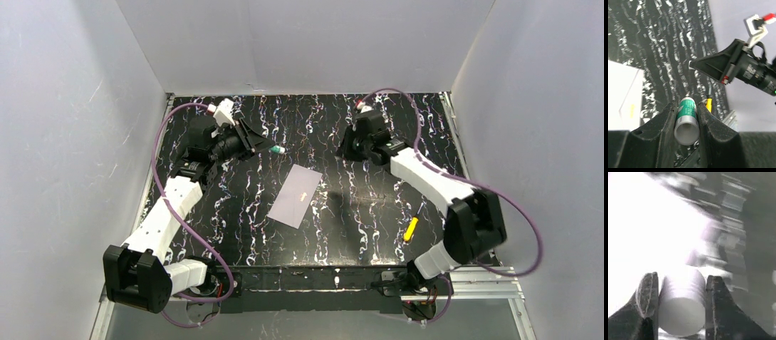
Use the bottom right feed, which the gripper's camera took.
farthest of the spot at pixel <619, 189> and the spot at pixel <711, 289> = spot at pixel <619, 189>
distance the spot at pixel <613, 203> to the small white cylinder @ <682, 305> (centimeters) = 20.9
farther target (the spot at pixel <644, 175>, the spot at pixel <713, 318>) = spot at pixel <644, 175>
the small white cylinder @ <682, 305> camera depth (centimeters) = 12.9
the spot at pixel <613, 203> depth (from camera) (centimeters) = 31.7
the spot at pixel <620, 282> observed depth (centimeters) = 32.7
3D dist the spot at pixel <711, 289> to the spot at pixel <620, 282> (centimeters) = 21.6
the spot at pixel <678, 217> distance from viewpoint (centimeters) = 29.4
